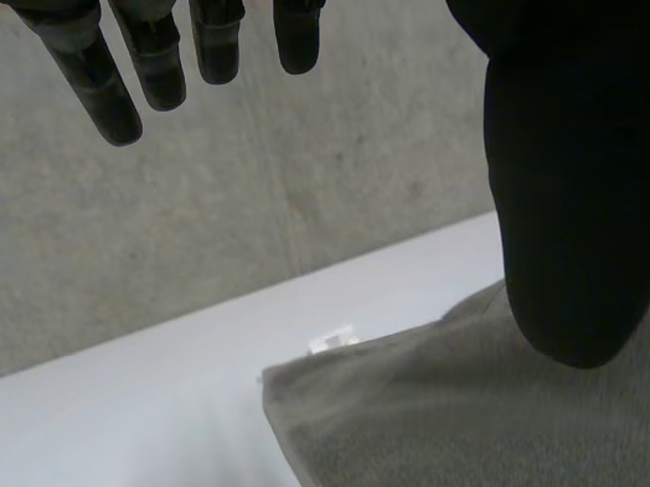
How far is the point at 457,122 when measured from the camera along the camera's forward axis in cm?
76.5

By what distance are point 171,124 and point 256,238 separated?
0.607 ft

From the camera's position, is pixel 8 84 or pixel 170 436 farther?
pixel 8 84

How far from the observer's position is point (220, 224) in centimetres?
65.8

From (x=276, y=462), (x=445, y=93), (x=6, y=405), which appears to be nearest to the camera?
(x=276, y=462)

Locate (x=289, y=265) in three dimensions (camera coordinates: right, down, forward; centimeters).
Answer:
(-5.1, 3.3, 70.6)

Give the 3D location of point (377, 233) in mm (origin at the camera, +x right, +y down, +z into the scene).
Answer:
(80, -15, 751)

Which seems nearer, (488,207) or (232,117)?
(232,117)

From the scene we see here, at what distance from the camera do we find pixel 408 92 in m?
0.725

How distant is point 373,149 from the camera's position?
722mm

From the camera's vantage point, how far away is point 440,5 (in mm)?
716

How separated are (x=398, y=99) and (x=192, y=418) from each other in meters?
0.520

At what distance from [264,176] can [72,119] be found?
0.242 m

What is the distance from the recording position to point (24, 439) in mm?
446

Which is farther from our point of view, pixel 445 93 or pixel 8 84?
pixel 445 93

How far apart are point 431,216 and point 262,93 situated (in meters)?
0.324

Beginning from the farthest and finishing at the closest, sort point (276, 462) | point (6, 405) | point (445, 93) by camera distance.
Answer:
point (445, 93), point (6, 405), point (276, 462)

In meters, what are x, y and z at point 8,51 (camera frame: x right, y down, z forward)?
(-0.349, -0.212, 0.533)

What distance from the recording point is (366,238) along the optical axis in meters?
0.744

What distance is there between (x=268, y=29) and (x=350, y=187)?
0.239 metres

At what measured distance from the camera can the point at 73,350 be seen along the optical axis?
2.015 ft

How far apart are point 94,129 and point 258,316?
30.0cm

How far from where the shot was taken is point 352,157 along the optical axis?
2.335 ft
